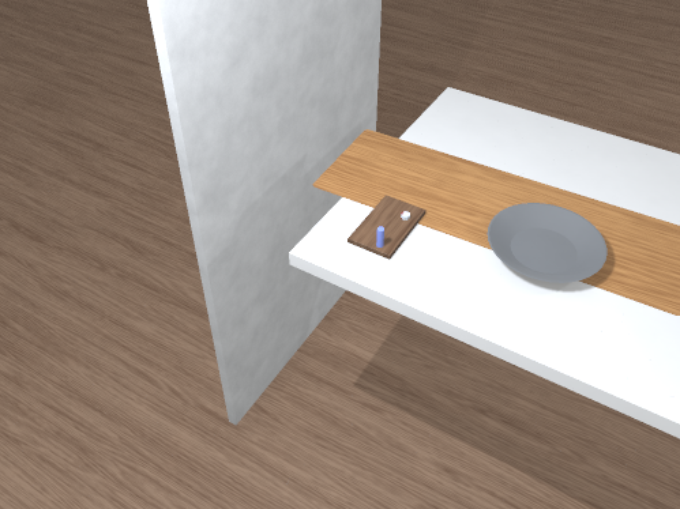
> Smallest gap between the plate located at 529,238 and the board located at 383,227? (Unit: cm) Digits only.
10.8
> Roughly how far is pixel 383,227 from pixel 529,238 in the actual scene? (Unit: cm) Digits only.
23.6
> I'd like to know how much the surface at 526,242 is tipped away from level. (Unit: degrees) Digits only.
0
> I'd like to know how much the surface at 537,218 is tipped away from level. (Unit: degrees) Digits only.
29
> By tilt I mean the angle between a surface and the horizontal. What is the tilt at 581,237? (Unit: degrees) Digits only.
29
